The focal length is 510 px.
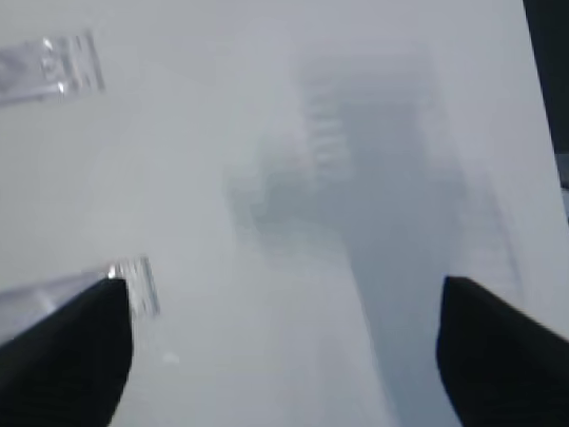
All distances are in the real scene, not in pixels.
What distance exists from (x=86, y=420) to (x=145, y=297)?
0.734 feet

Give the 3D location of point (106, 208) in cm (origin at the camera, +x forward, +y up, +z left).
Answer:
(31.1, 0.3, 10.7)

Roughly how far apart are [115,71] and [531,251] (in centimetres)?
27.9

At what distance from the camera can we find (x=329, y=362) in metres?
0.33

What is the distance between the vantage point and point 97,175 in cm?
30.9

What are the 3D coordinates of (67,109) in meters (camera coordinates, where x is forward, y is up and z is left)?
(0.305, 0.062, 0.128)

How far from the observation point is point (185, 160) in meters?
0.31

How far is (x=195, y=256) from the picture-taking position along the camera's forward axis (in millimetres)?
317

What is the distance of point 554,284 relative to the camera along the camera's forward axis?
33.0 centimetres

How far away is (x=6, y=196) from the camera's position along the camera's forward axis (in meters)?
0.31

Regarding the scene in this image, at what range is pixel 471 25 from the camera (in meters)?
0.32

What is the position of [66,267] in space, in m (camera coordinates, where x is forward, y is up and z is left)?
(0.313, -0.032, 0.131)

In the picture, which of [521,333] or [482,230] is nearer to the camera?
[521,333]

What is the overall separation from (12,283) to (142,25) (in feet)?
0.56

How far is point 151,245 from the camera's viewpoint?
315 millimetres

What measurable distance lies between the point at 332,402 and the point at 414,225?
0.405 ft

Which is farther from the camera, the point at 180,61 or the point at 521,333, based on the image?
the point at 180,61

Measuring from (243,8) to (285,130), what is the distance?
0.07m

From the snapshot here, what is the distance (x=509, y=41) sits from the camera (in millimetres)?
317

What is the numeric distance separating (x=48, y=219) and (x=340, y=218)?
0.578 ft
